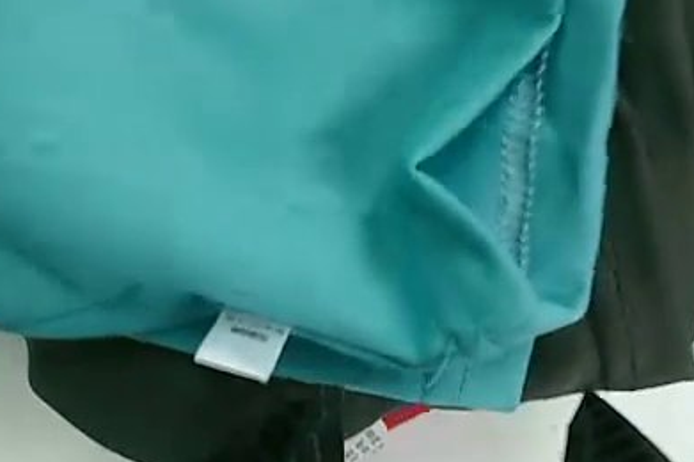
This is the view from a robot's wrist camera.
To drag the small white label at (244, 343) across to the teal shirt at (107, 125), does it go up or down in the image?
up
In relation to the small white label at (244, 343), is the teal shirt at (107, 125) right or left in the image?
left
